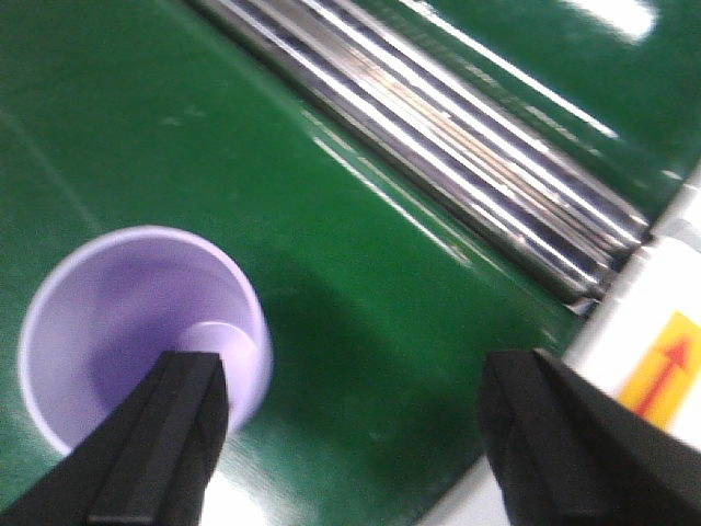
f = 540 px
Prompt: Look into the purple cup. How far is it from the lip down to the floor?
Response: 100 millimeters

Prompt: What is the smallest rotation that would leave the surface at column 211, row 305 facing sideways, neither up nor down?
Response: 12 degrees

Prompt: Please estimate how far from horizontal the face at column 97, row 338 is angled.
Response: 86 degrees

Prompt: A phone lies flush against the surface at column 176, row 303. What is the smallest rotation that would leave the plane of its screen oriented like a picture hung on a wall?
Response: 11 degrees

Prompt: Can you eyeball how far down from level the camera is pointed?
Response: 74 degrees

